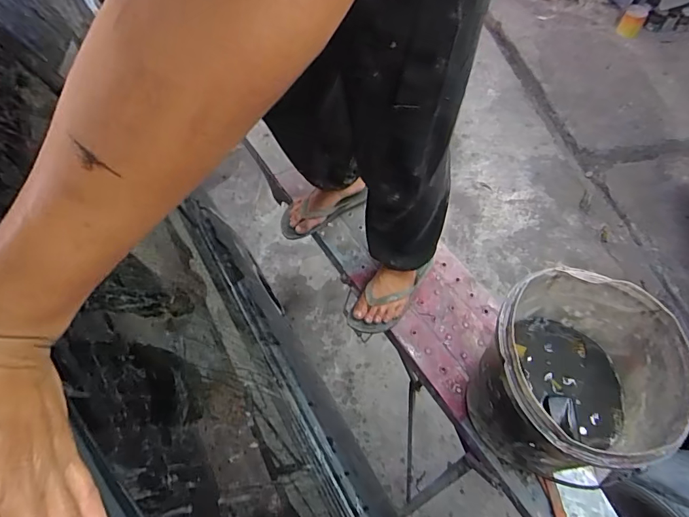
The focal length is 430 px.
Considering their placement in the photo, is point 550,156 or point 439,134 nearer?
point 439,134

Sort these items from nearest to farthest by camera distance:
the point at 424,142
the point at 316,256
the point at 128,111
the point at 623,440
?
the point at 128,111 < the point at 424,142 < the point at 623,440 < the point at 316,256

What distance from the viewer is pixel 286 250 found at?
2.146m

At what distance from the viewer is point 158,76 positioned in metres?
0.172

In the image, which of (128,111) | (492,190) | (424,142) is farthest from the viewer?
(492,190)

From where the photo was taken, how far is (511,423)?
63.6cm

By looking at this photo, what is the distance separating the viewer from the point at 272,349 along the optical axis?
722 mm

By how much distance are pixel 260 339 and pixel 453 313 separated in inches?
17.60

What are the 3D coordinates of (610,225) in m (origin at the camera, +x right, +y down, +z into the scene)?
(1.436, -0.177, 2.227)

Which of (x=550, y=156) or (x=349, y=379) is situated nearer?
(x=349, y=379)

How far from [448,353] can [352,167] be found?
467 millimetres

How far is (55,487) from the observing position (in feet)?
0.741

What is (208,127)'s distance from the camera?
0.188 metres

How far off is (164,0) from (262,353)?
594 millimetres

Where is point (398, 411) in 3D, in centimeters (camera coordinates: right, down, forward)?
(21.9, 60.8, 170.8)

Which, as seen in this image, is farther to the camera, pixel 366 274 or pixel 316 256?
pixel 316 256

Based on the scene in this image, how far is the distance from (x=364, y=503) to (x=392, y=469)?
101.6 cm

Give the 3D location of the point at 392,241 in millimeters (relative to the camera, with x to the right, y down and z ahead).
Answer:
(102, -35, 894)

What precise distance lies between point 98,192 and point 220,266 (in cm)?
60.2

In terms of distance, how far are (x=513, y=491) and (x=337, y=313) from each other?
49.34 inches

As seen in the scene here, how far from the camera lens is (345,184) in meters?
1.036

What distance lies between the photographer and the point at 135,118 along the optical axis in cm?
18.1

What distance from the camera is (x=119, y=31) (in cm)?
17.5
